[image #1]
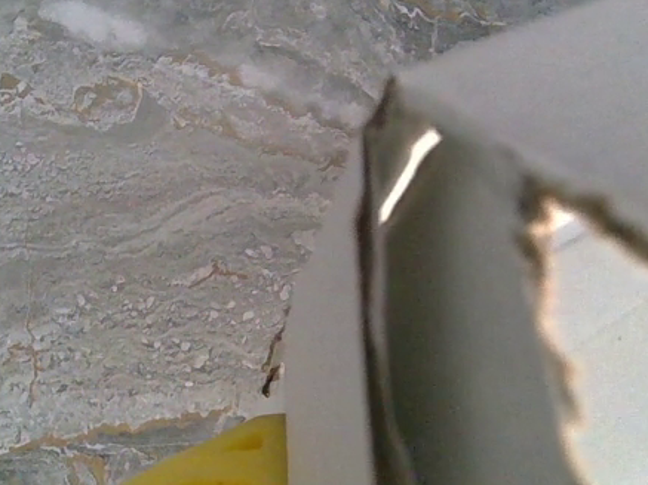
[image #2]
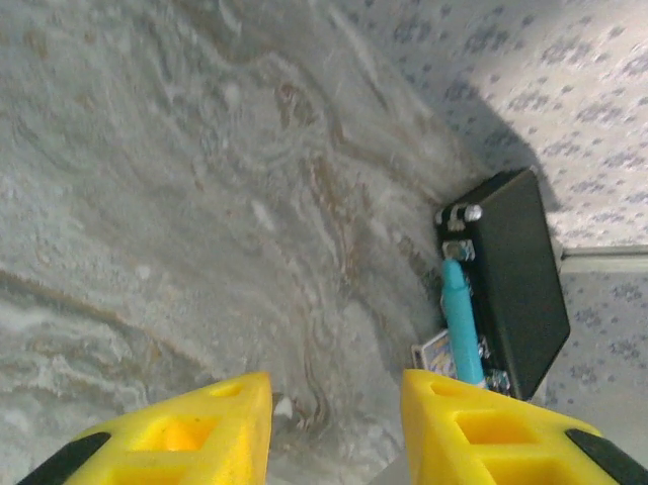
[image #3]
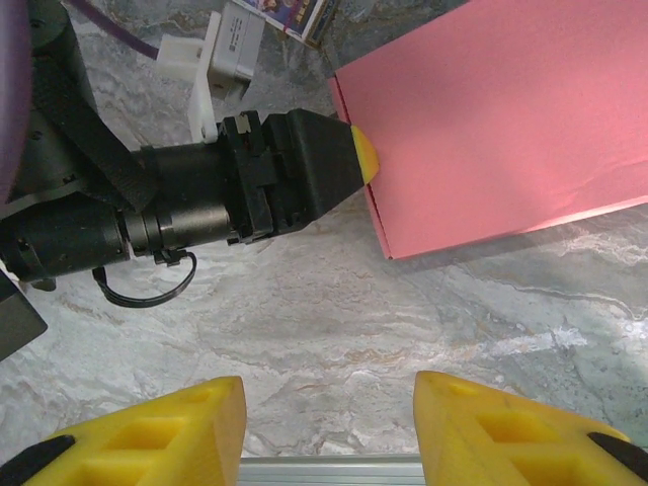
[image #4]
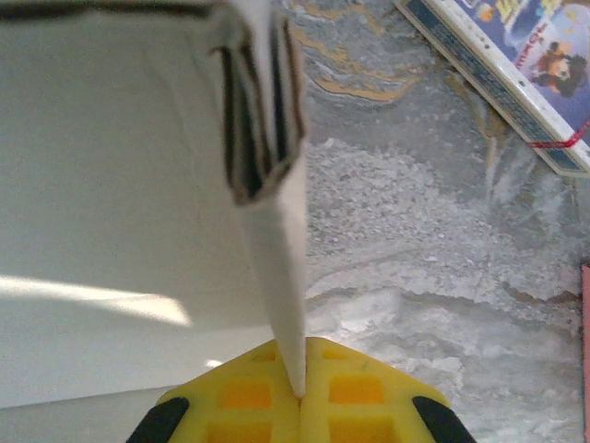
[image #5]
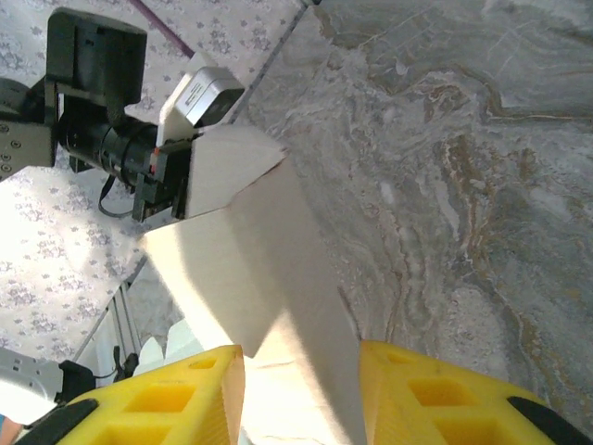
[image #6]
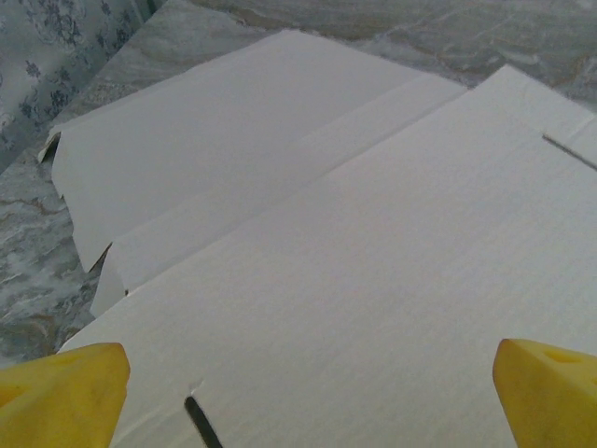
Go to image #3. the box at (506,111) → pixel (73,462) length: 0.238 m
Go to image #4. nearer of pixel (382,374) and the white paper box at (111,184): pixel (382,374)
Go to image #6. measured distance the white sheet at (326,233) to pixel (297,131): 0.111 m
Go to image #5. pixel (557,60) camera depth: 0.333 m
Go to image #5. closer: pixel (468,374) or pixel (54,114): pixel (468,374)
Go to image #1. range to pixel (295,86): 0.215 m
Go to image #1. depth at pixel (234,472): 0.072 m
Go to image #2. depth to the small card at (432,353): 0.490 m
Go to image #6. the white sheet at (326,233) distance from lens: 0.151 m
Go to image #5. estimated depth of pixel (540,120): 0.323 m
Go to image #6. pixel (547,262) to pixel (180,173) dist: 0.195 m
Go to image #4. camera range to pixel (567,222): 0.137 m
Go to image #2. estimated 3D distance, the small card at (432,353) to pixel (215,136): 0.354 m
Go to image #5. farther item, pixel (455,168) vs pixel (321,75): pixel (321,75)
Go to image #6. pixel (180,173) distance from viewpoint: 0.225 m
